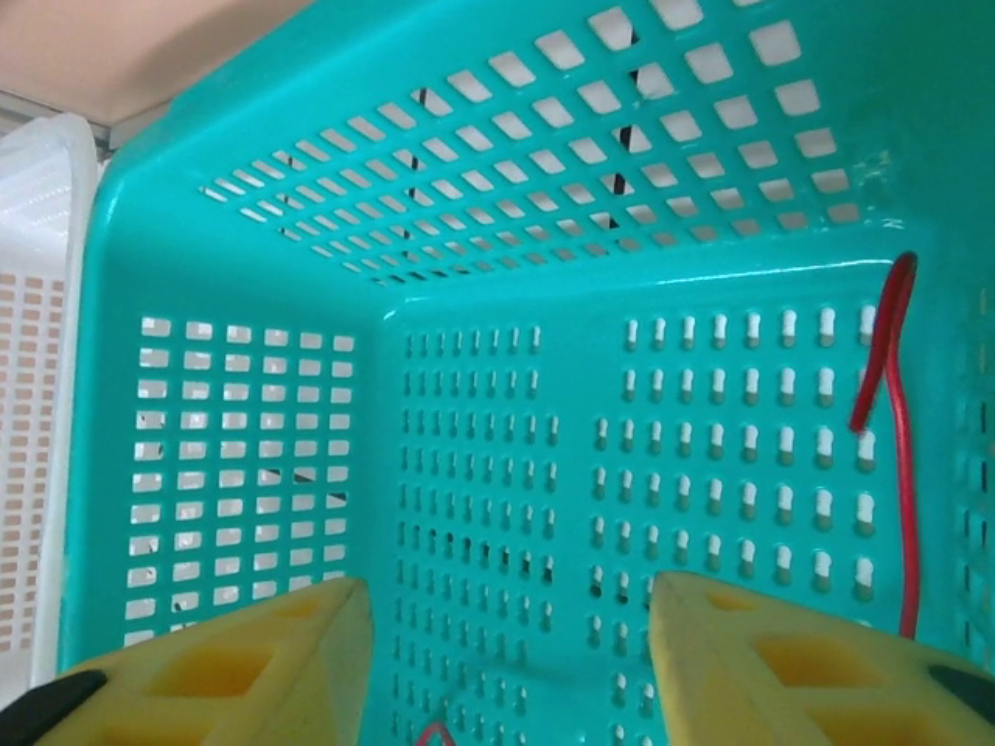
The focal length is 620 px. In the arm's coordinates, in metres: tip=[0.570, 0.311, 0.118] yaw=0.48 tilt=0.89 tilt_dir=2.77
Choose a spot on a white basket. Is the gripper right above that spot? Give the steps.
White basket: at (50, 156)
Going straight down, the gripper lands at: (730, 545)
Error right in the image ≈ -0.241 m
Error up in the image ≈ 0.159 m
Image right, in the arm's axes = (cos(yaw), sin(yaw)) = (cos(0.48), sin(0.48)) = (0.887, 0.462)
Image up, in the arm's axes = (-sin(yaw), cos(yaw)) = (-0.462, 0.887)
Move = error right × image right + error up × image up = -0.241 × (0.887, 0.462) + 0.159 × (-0.462, 0.887) = (-0.287, 0.030) m
New position = tip + move = (0.570, 0.311) + (-0.287, 0.030) = (0.283, 0.341) m
Distance to move = √((-0.287)² + 0.030²) = 0.289 m
Lined up (within 0.02 m)? 0.289 ≥ 0.02, so no
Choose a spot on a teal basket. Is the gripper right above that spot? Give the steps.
Teal basket: at (478, 310)
Going straight down, the gripper lands at: (730, 545)
Error right in the image ≈ -0.085 m
Error up in the image ≈ 0.081 m
Image right, in the arm's axes = (cos(yaw), sin(yaw)) = (cos(0.48), sin(0.48)) = (0.887, 0.462)
Image up, in the arm's axes = (-sin(yaw), cos(yaw)) = (-0.462, 0.887)
Move = error right × image right + error up × image up = -0.085 × (0.887, 0.462) + 0.081 × (-0.462, 0.887) = (-0.113, 0.033) m
New position = tip + move = (0.570, 0.311) + (-0.113, 0.033) = (0.457, 0.344) m
Distance to move = √((-0.113)² + 0.033²) = 0.118 m
Lined up (within 0.02 m)? 0.118 ≥ 0.02, so no
